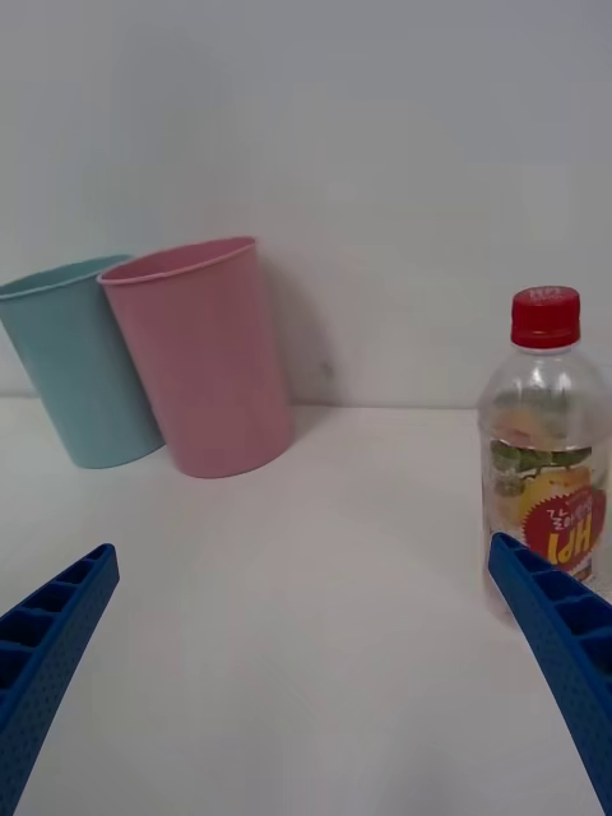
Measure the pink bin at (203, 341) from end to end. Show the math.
Physical size ≈ 26.2 cm
Endpoints: (174, 249), (220, 475)
Size in the image = sqrt((220 - 174)^2 + (475 - 249)^2) = 231 px
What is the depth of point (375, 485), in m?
0.472
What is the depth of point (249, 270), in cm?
47.5
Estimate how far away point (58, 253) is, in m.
0.698
